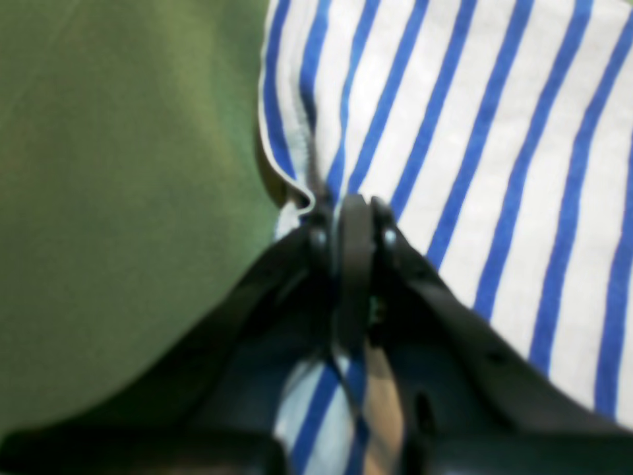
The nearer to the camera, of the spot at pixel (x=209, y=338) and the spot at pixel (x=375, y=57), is the spot at pixel (x=209, y=338).
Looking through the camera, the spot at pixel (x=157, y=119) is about 14.1 centimetres away.
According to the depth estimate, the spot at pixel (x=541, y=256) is 11.0 centimetres from the camera.
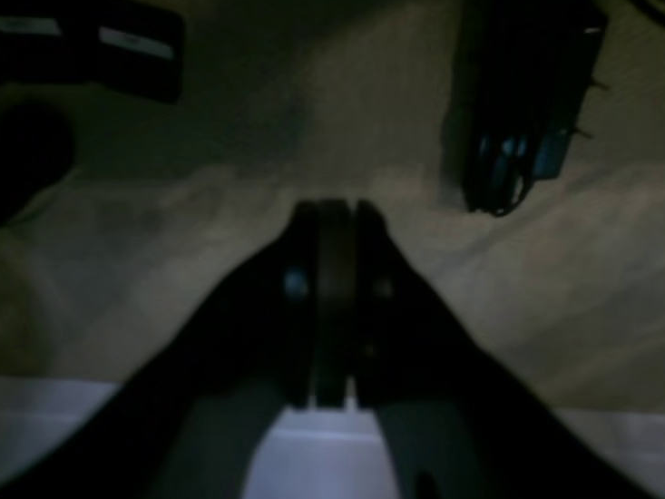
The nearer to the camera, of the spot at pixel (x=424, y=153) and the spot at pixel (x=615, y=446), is the spot at pixel (x=424, y=153).
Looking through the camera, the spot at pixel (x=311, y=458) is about 93.7 centimetres away.
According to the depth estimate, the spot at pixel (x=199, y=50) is 63.4 centimetres from the camera.
